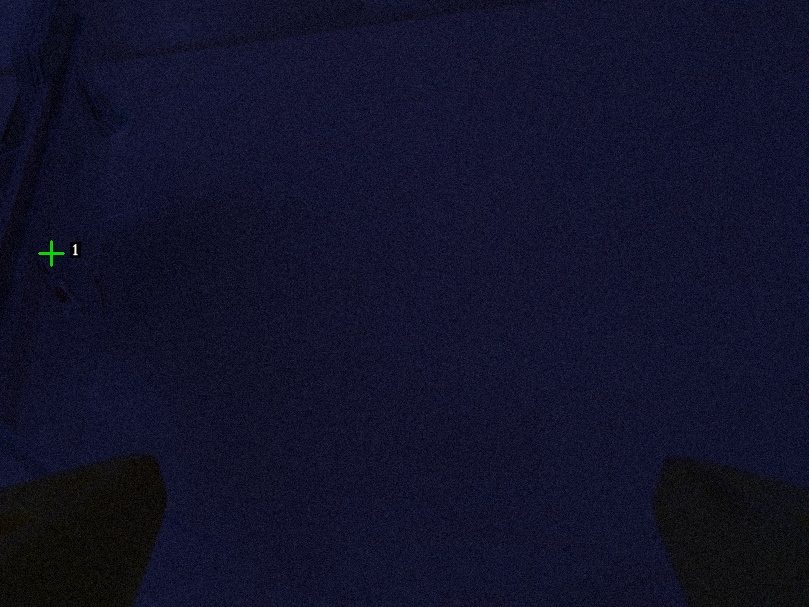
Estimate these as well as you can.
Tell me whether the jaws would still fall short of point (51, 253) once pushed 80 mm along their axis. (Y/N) N.
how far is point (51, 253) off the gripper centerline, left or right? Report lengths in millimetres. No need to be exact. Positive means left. 106
